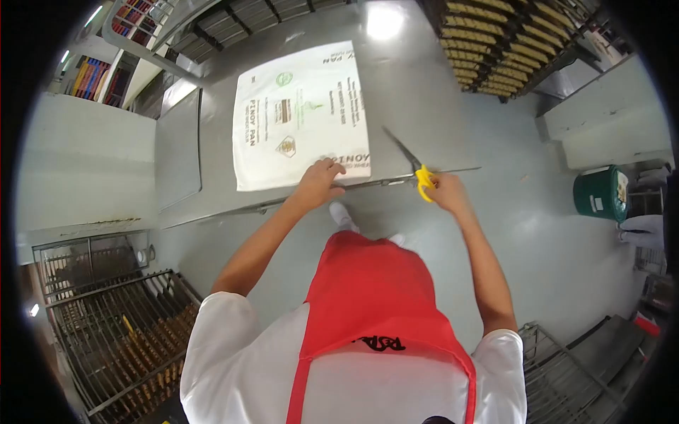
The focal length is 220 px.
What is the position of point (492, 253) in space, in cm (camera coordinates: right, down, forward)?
(27.6, 5.6, 35.4)

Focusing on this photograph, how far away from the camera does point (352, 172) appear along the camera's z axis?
53.6 centimetres

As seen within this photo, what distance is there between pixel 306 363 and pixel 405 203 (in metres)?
1.337

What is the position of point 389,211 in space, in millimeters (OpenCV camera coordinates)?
(249, -86, 1387)

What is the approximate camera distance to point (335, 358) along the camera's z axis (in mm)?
193

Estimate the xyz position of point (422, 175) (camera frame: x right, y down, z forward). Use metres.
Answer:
(0.175, -0.120, 0.499)

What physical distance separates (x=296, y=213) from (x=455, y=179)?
34.6 centimetres

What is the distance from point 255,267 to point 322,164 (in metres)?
0.270

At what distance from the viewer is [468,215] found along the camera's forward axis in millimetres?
383

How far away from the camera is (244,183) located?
1.960 feet

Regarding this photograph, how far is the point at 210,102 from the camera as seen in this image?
24.23 inches

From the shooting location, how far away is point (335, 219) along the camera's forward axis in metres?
1.477

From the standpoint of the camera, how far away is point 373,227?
1.385m

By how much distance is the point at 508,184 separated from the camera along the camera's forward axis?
129.3 centimetres

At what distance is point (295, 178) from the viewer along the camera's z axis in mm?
577

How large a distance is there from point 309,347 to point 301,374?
36 mm

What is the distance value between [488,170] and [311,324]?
5.164 ft
